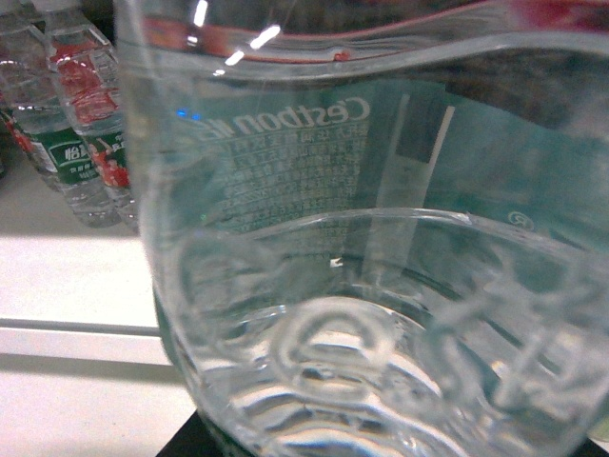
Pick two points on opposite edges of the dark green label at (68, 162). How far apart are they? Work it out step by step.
Actual size ~ 5.1 cm
Endpoints: (51, 133), (80, 181)
Apparent size = sqrt((80 - 51)**2 + (181 - 133)**2) = 56 px
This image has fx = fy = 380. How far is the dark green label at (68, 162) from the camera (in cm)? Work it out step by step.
Depth = focal length * actual size / apparent size = 380 * 5.1 / 56 = 34.6 cm
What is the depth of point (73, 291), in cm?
34.6
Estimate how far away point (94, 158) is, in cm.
34.1
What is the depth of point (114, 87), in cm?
30.6
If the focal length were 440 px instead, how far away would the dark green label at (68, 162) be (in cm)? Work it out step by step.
Depth = focal length * actual size / apparent size = 440 * 5.1 / 56 = 40.1 cm
